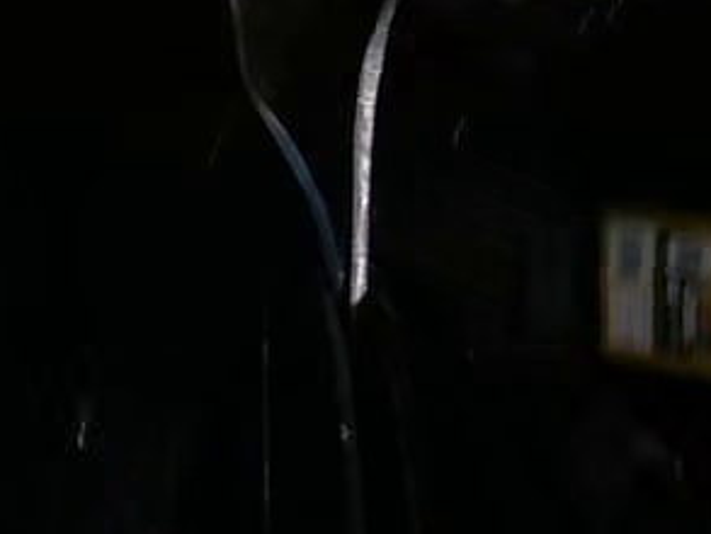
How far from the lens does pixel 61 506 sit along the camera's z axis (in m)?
0.207

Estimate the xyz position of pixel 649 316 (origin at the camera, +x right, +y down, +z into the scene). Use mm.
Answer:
(111, 17, 390)

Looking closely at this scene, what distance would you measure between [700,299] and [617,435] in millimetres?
91

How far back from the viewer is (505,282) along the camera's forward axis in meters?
0.352

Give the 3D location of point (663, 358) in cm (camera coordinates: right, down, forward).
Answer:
(11.7, 3.3, 39.2)

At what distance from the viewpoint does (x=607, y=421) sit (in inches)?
17.14

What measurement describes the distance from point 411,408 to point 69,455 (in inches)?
5.47

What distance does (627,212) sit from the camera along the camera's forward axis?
38.3cm

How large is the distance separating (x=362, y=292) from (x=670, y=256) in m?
0.300

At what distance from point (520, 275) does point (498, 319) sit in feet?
0.062

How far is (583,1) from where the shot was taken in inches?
11.21

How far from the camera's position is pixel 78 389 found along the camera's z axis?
0.205m

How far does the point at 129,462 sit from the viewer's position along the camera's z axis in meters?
0.220

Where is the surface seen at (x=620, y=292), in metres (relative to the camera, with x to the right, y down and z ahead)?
(0.102, 0.008, 0.394)

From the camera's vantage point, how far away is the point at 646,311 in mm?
391

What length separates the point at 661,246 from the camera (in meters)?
0.380
